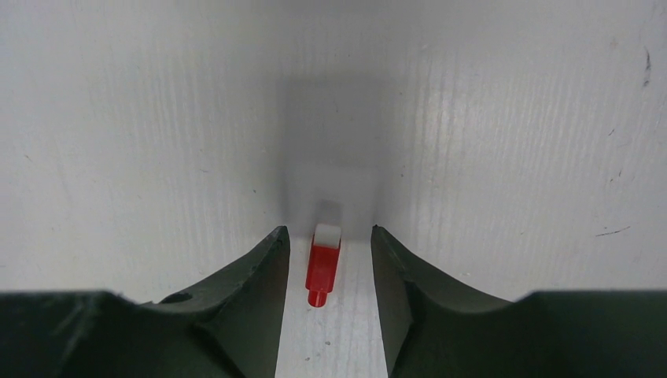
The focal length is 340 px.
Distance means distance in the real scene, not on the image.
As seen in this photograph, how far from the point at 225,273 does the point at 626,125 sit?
0.516 ft

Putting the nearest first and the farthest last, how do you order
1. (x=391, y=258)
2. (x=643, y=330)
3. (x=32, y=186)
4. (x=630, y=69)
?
(x=643, y=330) → (x=391, y=258) → (x=630, y=69) → (x=32, y=186)

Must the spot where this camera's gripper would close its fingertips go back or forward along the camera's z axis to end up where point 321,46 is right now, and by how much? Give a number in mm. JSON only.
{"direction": "back", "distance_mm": 20}

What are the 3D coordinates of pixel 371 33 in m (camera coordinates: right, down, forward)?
(0.014, -0.059, 0.126)

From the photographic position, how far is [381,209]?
0.499 feet

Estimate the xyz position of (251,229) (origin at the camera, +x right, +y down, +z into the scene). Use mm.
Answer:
(-39, 18, 160)

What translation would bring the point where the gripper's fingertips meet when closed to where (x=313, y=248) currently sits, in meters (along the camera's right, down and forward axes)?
(-0.008, 0.007, 0.002)

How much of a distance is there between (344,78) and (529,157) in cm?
8.3

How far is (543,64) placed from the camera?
0.413ft

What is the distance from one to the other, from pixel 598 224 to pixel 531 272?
0.114 ft

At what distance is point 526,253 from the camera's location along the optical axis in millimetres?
155

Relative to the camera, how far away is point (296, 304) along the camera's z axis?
0.574ft

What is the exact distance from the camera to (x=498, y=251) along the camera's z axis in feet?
0.51

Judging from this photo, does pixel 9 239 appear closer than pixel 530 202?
No

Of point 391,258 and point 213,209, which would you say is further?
point 213,209

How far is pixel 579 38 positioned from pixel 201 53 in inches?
5.57

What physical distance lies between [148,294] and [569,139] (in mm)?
212

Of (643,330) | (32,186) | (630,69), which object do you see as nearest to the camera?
(643,330)

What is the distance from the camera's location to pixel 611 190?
0.14m

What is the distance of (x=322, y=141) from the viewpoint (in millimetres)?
142

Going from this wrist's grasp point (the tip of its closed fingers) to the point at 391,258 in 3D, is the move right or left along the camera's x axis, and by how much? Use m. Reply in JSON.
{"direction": "right", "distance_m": 0.018}

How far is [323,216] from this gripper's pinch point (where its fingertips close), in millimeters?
9

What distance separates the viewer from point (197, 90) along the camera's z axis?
138 mm

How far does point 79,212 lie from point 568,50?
0.22 metres

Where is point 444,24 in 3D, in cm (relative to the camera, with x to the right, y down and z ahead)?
(4.0, -6.1, 12.3)

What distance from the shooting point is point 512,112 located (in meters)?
0.13

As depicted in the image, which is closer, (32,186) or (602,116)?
(602,116)
